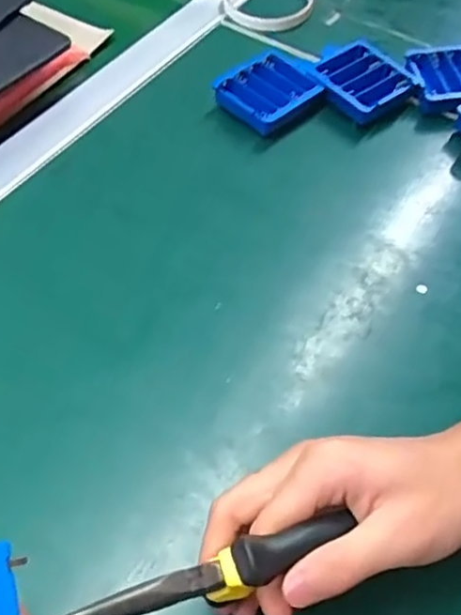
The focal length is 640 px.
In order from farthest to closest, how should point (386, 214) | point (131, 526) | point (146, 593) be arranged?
point (386, 214) → point (131, 526) → point (146, 593)

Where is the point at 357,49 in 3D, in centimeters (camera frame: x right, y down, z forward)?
(10.0, -20.0, 52.7)

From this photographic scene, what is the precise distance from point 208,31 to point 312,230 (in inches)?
9.62

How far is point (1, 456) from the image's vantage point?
355 millimetres

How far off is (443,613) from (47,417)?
24.1cm

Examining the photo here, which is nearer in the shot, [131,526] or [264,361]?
[131,526]

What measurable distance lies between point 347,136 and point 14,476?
1.151 ft

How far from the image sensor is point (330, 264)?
1.437ft

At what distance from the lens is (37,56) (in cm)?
51.0

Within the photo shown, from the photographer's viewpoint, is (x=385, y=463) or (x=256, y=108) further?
(x=256, y=108)

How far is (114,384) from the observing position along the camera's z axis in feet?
1.275

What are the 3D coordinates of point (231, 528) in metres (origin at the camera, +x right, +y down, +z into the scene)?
(0.000, 0.101, 0.283)

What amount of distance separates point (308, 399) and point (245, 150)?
0.720ft

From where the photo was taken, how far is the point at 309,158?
497 millimetres

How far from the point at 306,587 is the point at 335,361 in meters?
0.171

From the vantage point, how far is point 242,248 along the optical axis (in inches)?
17.72

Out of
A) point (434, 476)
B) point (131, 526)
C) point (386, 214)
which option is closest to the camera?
point (434, 476)

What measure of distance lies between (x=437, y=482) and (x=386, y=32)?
433 millimetres

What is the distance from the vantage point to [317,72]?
0.528 metres

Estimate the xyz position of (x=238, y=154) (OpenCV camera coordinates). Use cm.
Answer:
(0.7, -11.5, 50.8)

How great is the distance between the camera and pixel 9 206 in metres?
0.458

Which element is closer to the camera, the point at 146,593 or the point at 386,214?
the point at 146,593

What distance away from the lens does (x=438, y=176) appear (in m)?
0.490
